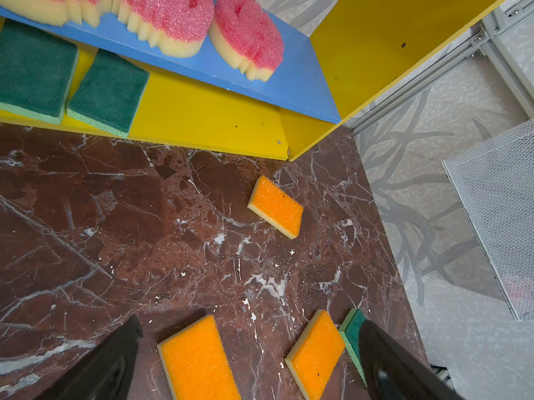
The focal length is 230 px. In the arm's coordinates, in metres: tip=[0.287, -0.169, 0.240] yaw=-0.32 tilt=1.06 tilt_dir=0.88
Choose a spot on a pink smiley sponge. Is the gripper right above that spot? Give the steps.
Pink smiley sponge: at (246, 36)
Where the gripper would land: (134, 334)
Gap right in the picture ≈ 0.028 m
Gap up in the picture ≈ 0.297 m
Picture right, in the arm's axes = (cos(yaw), sin(yaw)) = (cos(-0.32), sin(-0.32)) = (0.949, -0.315)
Picture up, in the arm's axes = (-sin(yaw), cos(yaw)) = (0.315, 0.949)
Move = gap right × picture right + gap up × picture up = 0.028 × (0.949, -0.315) + 0.297 × (0.315, 0.949) = (0.120, 0.273) m
New position = tip + move = (0.287, -0.169) + (0.120, 0.273) = (0.407, 0.104) m
Length of the move = √(0.120² + 0.273²) = 0.298 m
Lined up (within 0.02 m)? 0.298 ≥ 0.02, so no
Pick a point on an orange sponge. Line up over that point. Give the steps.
Orange sponge: at (193, 357)
Where the gripper would land: (134, 334)
Gap right in the picture ≈ 0.066 m
Gap up in the picture ≈ -0.022 m
Picture right, in the arm's axes = (cos(yaw), sin(yaw)) = (cos(-0.32), sin(-0.32)) = (0.949, -0.315)
Picture up, in the arm's axes = (-sin(yaw), cos(yaw)) = (0.315, 0.949)
Move = gap right × picture right + gap up × picture up = 0.066 × (0.949, -0.315) + (-0.022) × (0.315, 0.949) = (0.056, -0.042) m
New position = tip + move = (0.287, -0.169) + (0.056, -0.042) = (0.343, -0.211) m
Length of the move = √(0.056² + (-0.042)²) = 0.070 m
Already lined up (within 0.02 m)? 0.070 ≥ 0.02, so no
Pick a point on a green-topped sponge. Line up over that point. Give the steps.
Green-topped sponge: at (25, 77)
Where the gripper would land: (134, 334)
Gap right in the picture ≈ -0.176 m
Gap up in the picture ≈ 0.246 m
Picture right, in the arm's axes = (cos(yaw), sin(yaw)) = (cos(-0.32), sin(-0.32)) = (0.949, -0.315)
Picture up, in the arm's axes = (-sin(yaw), cos(yaw)) = (0.315, 0.949)
Move = gap right × picture right + gap up × picture up = -0.176 × (0.949, -0.315) + 0.246 × (0.315, 0.949) = (-0.090, 0.289) m
New position = tip + move = (0.287, -0.169) + (-0.090, 0.289) = (0.197, 0.120) m
Length of the move = √((-0.090)² + 0.289²) = 0.303 m
Already lined up (within 0.02 m)? 0.303 ≥ 0.02, so no
